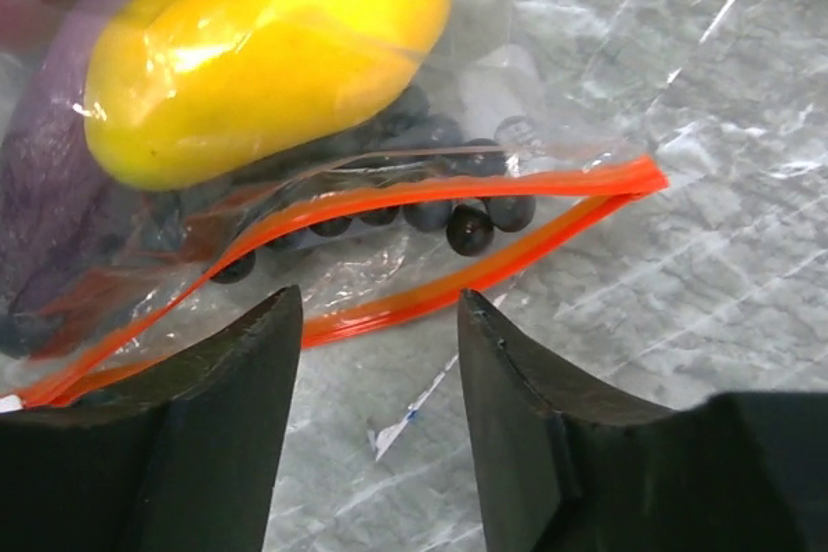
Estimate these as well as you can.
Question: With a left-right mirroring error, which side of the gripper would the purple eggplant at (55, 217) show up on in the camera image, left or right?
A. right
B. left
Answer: A

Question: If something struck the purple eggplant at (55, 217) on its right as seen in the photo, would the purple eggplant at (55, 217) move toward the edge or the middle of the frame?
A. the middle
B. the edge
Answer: B

